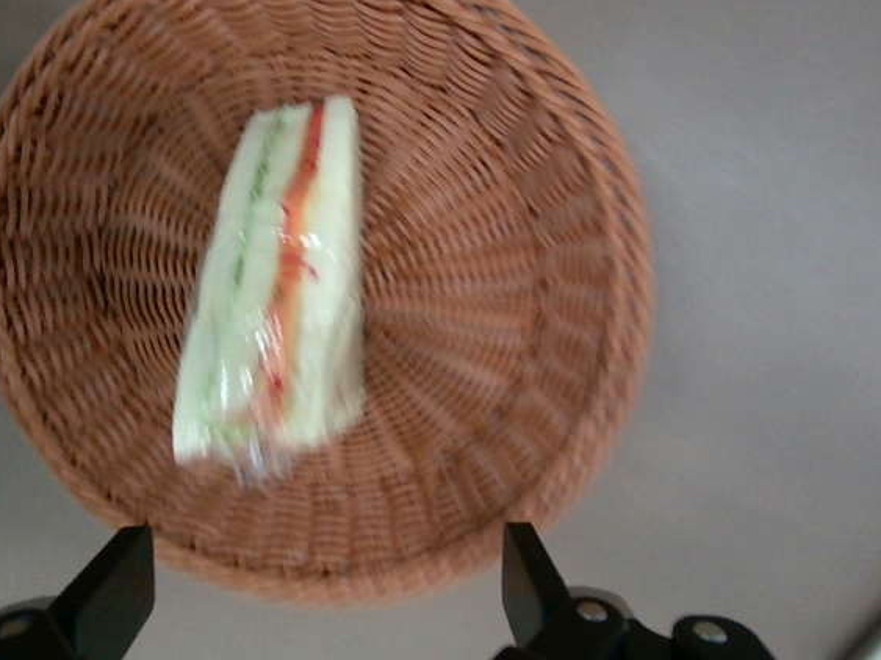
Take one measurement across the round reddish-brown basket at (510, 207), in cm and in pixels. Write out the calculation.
Physical size ≈ 28.1 cm
Edges: (48, 462), (573, 69)
Size in pixels = √((573 − 48)² + (462 − 69)²) = 656 px
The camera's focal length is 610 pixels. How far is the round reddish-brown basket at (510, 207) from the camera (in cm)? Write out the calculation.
Depth = focal length × physical size / size in pixels = 610 × 28.1 / 656 = 26.1 cm
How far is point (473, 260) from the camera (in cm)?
28.6
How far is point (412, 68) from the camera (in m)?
0.265
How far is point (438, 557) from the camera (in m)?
0.282
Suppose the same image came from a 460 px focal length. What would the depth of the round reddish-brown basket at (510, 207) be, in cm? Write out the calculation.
Depth = focal length × physical size / size in pixels = 460 × 28.1 / 656 = 19.7 cm
